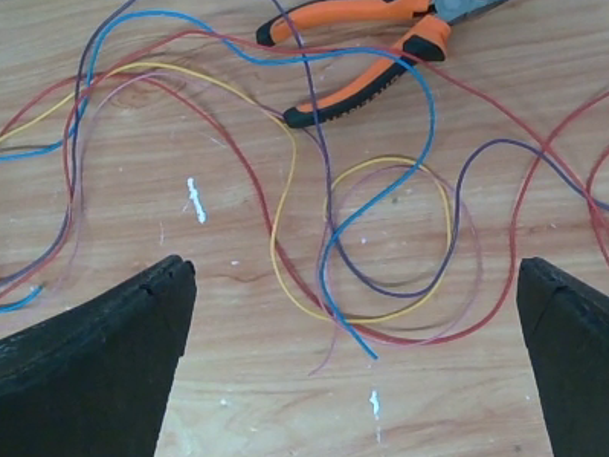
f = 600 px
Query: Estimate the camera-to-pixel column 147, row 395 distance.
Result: 4.9 in.
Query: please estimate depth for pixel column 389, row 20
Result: 12.0 in.
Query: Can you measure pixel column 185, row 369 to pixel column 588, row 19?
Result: 11.1 in.
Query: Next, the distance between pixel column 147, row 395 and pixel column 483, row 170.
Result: 8.8 in.
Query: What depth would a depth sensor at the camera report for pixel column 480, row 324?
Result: 11.5 in.
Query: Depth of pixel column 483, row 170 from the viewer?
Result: 11.8 in.
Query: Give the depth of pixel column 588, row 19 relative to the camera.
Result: 11.6 in.
